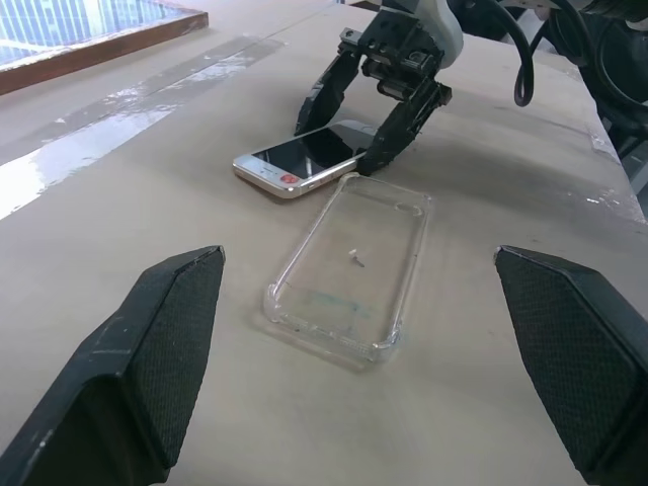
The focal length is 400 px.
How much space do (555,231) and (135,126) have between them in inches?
11.28

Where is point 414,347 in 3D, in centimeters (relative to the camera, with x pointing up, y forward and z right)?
(-4.2, 16.2, 3.6)

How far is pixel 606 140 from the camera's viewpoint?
0.398 m

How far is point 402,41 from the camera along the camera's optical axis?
0.852ft

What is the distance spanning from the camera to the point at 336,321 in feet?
0.549

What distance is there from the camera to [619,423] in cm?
6.1

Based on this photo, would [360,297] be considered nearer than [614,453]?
No

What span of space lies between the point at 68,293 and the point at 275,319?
0.270 feet

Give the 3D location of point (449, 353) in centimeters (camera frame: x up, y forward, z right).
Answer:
(-4.4, 16.1, 5.0)

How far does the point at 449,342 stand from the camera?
165mm

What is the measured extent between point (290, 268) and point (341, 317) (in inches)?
1.36

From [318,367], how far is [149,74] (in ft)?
1.035

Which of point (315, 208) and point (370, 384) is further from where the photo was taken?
point (315, 208)

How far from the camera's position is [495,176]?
29.5 cm

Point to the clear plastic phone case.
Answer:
(348, 268)

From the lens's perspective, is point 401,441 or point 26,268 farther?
point 26,268

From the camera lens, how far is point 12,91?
0.287 meters

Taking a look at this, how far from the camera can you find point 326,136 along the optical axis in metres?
0.291
